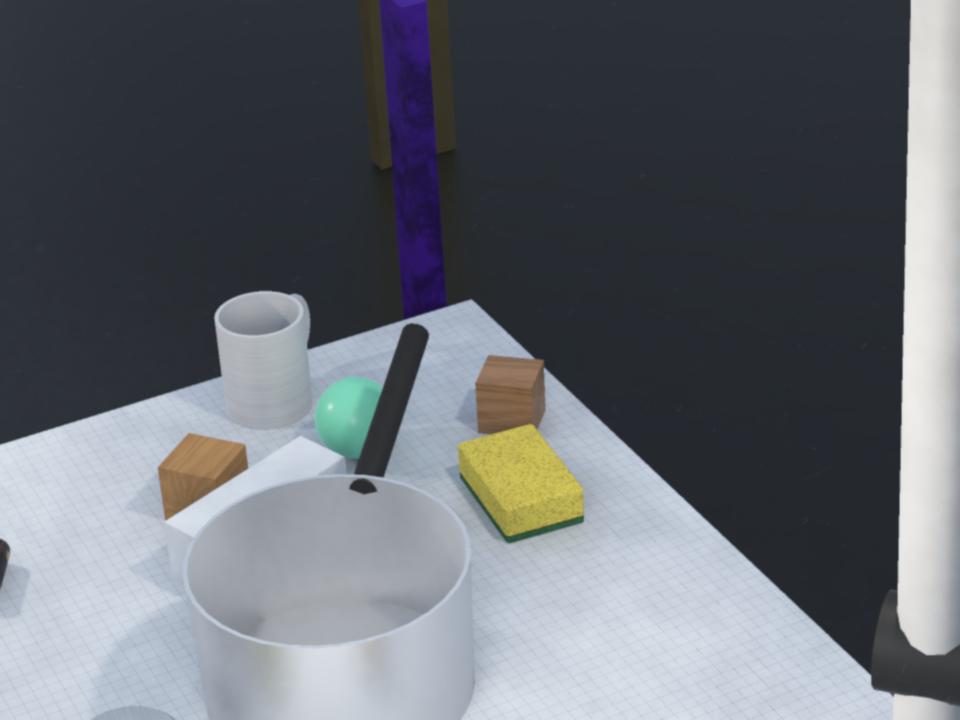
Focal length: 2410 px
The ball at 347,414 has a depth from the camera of 1.93 m.
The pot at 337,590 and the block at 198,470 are 0.16 m apart.
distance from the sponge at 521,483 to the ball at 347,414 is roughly 0.16 m
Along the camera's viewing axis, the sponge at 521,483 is 1.87 m out.
